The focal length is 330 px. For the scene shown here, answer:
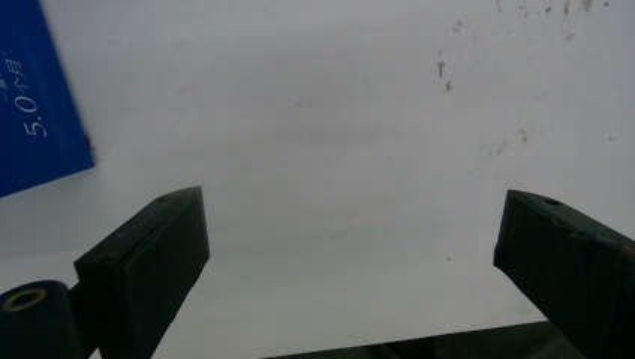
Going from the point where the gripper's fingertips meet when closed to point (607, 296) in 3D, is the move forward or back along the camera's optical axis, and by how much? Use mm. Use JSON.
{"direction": "back", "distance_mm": 55}

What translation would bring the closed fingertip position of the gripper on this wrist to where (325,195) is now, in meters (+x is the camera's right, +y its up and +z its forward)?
(-0.005, -0.001, 0.068)

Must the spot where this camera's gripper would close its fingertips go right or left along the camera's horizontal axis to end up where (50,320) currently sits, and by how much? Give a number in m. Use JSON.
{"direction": "left", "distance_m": 0.053}

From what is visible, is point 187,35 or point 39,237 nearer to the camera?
point 187,35

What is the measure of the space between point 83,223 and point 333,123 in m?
0.151

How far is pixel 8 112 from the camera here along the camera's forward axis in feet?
0.410

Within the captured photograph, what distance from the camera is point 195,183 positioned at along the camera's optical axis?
0.582ft

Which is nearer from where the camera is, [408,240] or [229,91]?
[229,91]

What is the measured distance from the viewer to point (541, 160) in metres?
0.180

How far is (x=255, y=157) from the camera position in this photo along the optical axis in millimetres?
175

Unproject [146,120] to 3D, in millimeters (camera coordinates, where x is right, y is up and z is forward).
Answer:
(-89, 31, 168)

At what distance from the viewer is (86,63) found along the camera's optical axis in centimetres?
15.9

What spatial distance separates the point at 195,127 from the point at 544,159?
0.191m

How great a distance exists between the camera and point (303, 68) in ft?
0.535

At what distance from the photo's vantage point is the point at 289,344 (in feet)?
0.680

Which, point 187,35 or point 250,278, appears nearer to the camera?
point 187,35

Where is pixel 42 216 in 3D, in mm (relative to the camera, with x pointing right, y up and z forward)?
(-154, -20, 180)

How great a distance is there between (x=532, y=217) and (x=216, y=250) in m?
0.160

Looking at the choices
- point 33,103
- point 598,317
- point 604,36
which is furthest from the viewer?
point 604,36

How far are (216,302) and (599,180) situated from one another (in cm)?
23.6

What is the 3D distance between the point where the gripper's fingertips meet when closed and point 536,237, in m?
0.057

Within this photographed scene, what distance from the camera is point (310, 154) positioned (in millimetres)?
175

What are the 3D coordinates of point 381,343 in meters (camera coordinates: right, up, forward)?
(0.041, -0.106, 0.210)

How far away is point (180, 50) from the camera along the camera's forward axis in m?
0.159

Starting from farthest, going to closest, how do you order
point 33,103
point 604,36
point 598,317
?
point 604,36, point 33,103, point 598,317

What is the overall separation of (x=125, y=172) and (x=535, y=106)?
223mm
